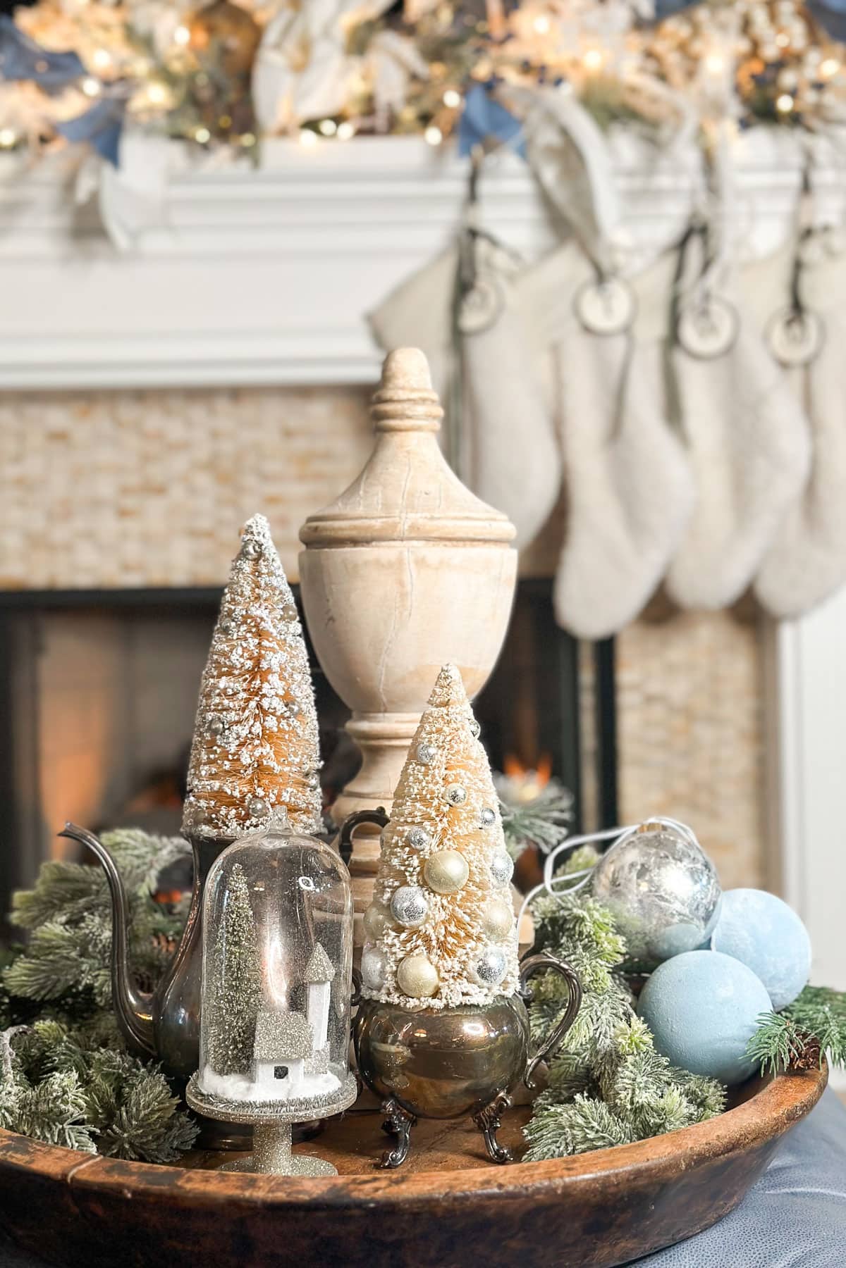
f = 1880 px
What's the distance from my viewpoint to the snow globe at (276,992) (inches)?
The distance from the camera to the snow globe at (276,992) is 36 inches.
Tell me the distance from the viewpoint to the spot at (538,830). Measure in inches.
The depth of the spot at (538,830) is 50 inches.
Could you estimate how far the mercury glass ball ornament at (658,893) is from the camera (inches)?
The z-distance from the camera to the mercury glass ball ornament at (658,893) is 43 inches.
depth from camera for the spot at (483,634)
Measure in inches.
The spot at (483,634) sits 44 inches from the camera.
